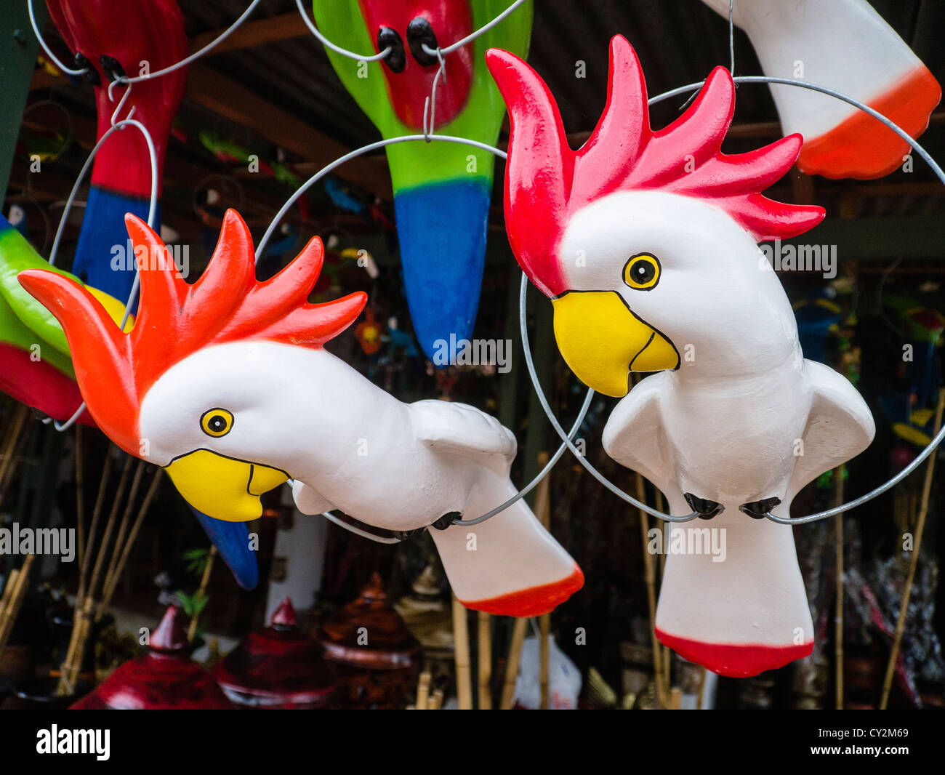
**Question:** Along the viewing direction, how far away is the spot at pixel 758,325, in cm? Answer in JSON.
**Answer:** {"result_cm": 60.5}

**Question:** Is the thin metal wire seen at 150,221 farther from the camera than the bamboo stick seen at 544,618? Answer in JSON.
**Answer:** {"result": false}

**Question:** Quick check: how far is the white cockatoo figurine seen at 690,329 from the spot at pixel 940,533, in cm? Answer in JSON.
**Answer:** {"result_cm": 78.9}

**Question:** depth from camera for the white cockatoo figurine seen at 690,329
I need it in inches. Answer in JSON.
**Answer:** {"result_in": 23.7}

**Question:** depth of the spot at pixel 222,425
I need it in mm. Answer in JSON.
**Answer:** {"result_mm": 653}

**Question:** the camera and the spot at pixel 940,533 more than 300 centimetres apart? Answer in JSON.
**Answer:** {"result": false}

